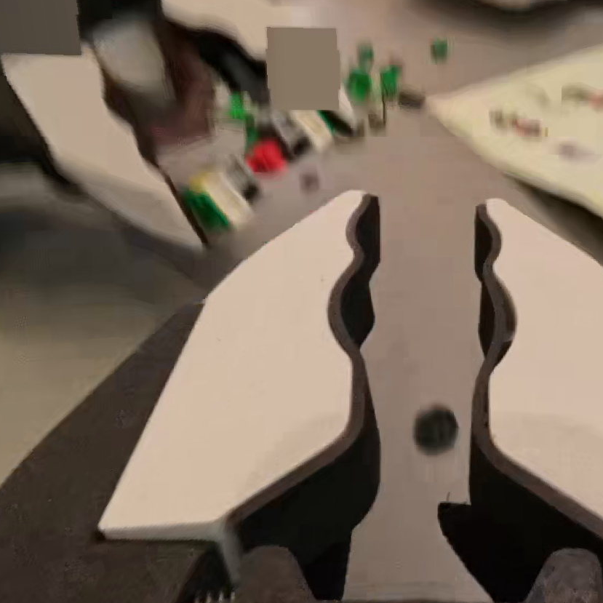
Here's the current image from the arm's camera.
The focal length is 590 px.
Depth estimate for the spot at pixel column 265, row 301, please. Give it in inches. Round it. 4 inches
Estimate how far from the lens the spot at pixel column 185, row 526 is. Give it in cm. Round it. 7 centimeters
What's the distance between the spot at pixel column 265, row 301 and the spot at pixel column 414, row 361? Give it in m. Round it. 0.15 meters
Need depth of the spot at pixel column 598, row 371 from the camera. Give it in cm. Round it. 8 centimeters
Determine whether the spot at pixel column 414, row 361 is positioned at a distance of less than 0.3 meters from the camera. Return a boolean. True
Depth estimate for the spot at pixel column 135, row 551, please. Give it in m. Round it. 0.07 meters
